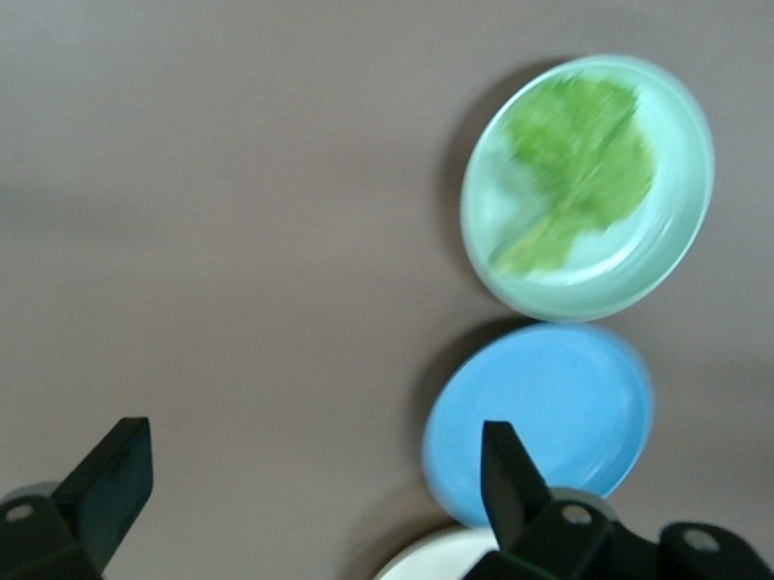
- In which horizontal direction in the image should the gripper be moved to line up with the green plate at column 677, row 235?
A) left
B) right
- B
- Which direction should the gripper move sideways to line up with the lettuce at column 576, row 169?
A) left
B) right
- B
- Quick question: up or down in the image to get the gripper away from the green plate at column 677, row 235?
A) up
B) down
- B
